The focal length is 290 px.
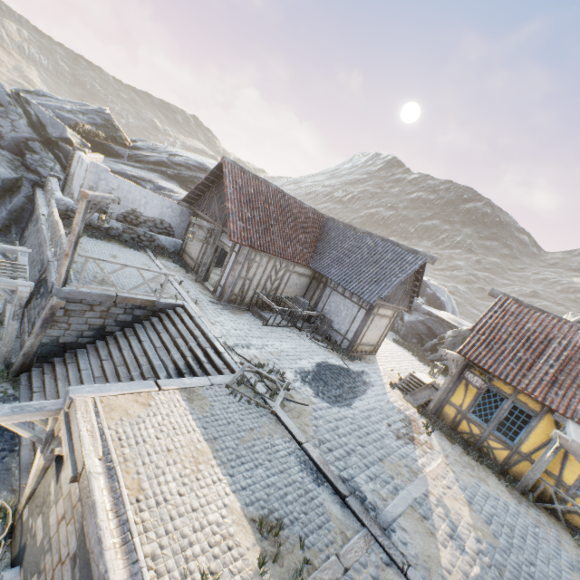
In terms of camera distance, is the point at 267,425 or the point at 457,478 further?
the point at 457,478

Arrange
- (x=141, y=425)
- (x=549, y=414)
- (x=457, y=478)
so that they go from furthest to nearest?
(x=549, y=414) → (x=457, y=478) → (x=141, y=425)

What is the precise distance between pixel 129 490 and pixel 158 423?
1.43 metres

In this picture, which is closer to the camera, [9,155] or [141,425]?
[141,425]

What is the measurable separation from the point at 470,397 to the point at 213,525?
34.3ft

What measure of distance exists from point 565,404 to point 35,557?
547 inches

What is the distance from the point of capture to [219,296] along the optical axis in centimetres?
1345

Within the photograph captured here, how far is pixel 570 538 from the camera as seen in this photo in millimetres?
8398

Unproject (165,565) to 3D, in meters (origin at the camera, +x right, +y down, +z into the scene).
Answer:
(-1.64, 3.63, 3.81)

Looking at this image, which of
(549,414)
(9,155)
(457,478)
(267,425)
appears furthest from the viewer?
(9,155)

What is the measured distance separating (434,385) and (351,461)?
7.61 metres

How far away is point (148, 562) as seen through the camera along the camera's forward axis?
3768 millimetres

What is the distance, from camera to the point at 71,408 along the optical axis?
5449 mm

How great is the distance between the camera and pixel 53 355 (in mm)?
9453

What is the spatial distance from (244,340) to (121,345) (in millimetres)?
4122

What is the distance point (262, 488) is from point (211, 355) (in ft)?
14.9

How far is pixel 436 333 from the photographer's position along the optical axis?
2384cm

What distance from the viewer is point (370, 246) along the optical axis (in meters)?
15.7

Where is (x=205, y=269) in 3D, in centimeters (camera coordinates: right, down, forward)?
(-427, -103, 1461)

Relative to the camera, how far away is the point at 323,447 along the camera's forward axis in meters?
7.31

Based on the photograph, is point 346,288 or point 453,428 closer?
point 453,428

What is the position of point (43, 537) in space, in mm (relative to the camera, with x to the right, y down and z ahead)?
(-4292, 4324, 5059)

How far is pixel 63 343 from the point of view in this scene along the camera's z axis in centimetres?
948
